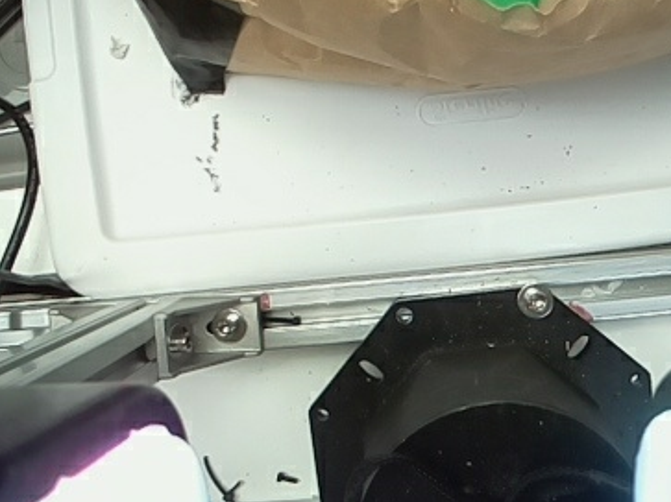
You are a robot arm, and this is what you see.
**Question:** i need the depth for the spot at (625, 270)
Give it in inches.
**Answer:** 10 inches

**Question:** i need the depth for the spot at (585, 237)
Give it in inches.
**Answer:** 10 inches

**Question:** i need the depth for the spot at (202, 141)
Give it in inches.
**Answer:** 11 inches

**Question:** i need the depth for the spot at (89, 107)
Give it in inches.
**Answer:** 11 inches

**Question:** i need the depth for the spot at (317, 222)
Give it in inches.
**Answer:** 11 inches

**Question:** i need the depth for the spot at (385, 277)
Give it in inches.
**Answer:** 11 inches

